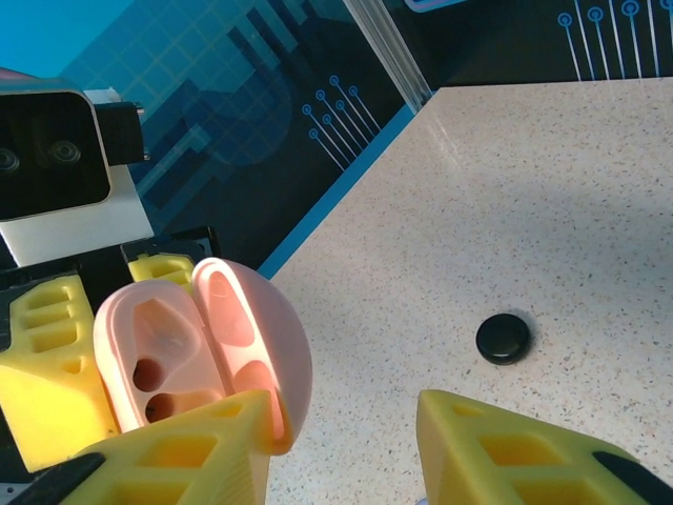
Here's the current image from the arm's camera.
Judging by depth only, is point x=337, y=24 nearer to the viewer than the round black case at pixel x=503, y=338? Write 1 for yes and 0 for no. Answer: 0
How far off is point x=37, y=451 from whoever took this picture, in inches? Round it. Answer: 4 in
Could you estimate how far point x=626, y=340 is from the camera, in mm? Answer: 325 mm
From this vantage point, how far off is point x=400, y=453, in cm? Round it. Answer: 38 cm
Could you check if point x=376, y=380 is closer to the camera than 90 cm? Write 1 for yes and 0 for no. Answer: 1
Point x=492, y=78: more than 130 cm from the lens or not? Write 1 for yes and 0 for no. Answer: 0
